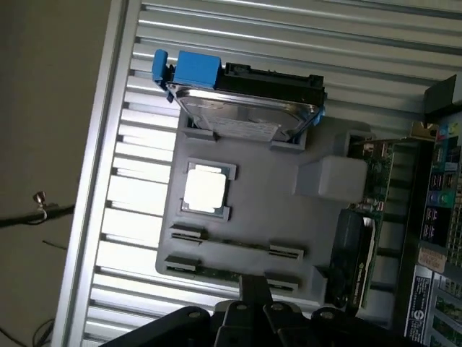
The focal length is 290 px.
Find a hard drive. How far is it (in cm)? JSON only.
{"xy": [240, 101], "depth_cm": 18.1}
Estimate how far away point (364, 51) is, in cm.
33.0
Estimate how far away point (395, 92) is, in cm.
32.6
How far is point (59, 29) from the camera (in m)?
1.289
